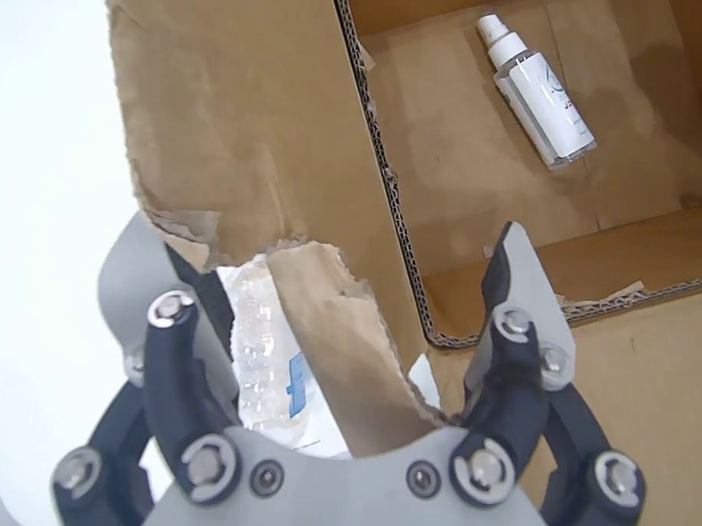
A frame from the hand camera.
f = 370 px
1. What does the white spray bottle near <539, 101> measure lengthwise?
0.152 m
